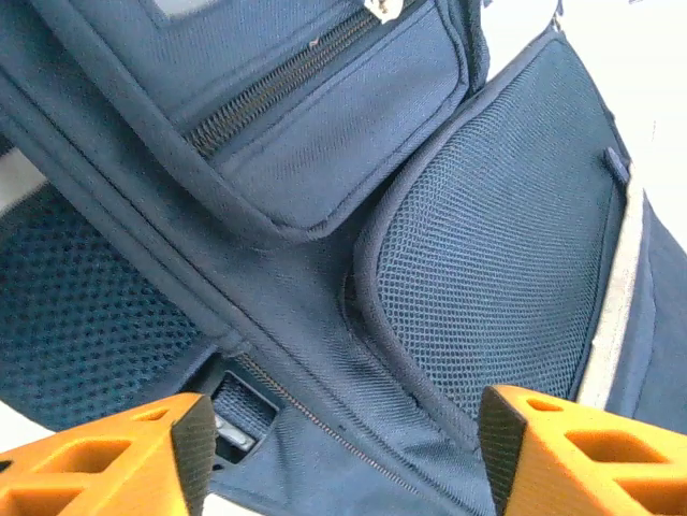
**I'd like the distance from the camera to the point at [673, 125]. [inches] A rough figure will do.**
24in.

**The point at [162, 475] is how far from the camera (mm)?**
71mm.

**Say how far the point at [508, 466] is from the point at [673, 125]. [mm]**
756mm.

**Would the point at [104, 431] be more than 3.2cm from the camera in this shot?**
Yep.

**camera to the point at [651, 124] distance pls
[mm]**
486mm.

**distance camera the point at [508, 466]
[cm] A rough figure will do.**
8cm.

